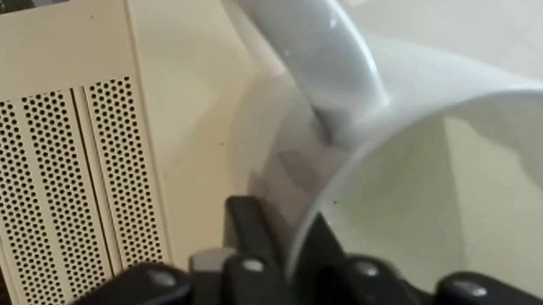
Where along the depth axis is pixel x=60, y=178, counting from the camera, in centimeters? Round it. 41 centimeters
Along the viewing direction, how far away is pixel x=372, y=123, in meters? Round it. 0.14 meters
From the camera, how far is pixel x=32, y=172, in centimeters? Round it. 40 centimeters
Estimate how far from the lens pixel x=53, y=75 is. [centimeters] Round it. 38 centimeters
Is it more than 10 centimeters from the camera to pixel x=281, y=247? yes
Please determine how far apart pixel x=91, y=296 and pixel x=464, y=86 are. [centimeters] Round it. 9 centimeters
